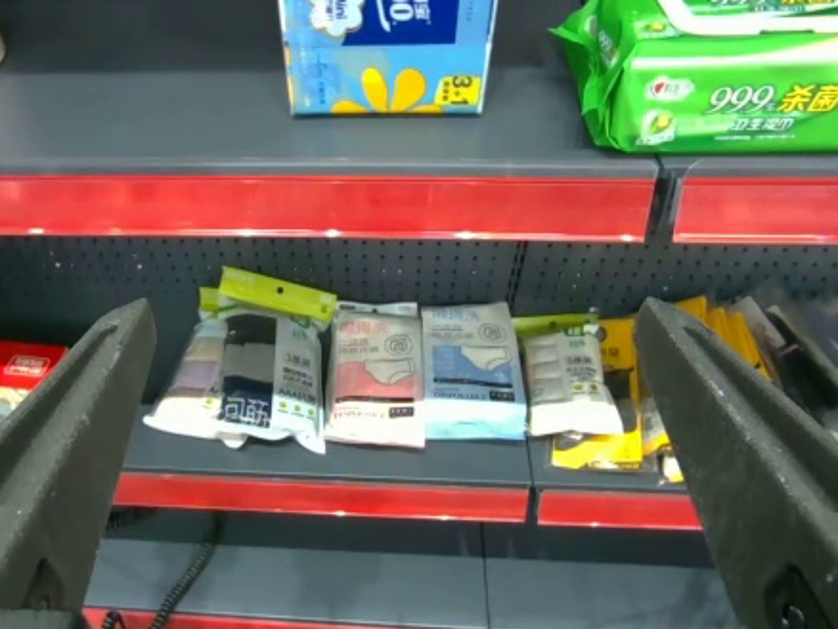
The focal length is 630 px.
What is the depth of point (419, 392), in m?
0.762
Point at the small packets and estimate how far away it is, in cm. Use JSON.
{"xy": [374, 373], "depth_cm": 78.1}
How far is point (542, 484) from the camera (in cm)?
72.3
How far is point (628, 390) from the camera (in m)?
0.791
